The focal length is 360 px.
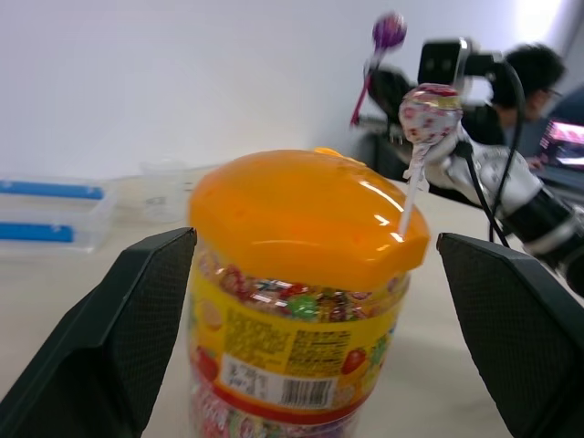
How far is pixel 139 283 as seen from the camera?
0.216ft

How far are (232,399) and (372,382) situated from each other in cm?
7.2

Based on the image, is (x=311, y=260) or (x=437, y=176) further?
(x=437, y=176)

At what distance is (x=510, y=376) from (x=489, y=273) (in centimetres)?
2.1

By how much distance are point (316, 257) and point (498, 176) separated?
0.287m

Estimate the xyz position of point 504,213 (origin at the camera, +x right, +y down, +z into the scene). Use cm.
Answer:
(21.5, -0.6, 35.9)

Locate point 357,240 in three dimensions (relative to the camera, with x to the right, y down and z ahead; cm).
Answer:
(2.6, 0.8, 14.4)

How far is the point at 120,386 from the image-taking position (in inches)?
2.37

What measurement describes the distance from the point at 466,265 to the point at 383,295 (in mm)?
69

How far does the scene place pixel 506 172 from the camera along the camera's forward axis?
13.38 inches

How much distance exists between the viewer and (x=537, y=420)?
0.206 feet

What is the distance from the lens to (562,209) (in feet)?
1.126

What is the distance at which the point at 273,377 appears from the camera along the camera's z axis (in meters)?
0.154

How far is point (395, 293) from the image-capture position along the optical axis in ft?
0.520

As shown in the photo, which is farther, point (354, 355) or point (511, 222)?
point (511, 222)

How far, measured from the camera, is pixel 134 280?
0.066 m

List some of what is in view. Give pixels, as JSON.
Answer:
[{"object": "person", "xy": [537, 67]}]

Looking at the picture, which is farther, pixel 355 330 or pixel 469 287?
pixel 355 330
